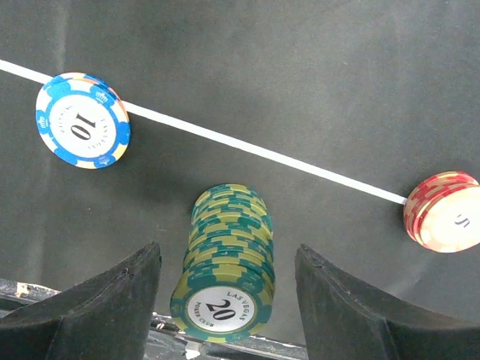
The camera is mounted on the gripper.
fingertip-to-blue chip seen at (x=83, y=121) lateral offset:
62 mm to the left.
the blue chip seen at (x=83, y=121) offset from the fingertips along pointing direction:
40 mm.
